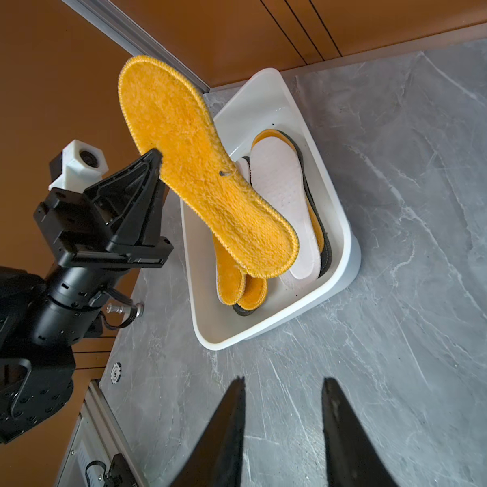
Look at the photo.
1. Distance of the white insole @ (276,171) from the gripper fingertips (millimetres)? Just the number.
337
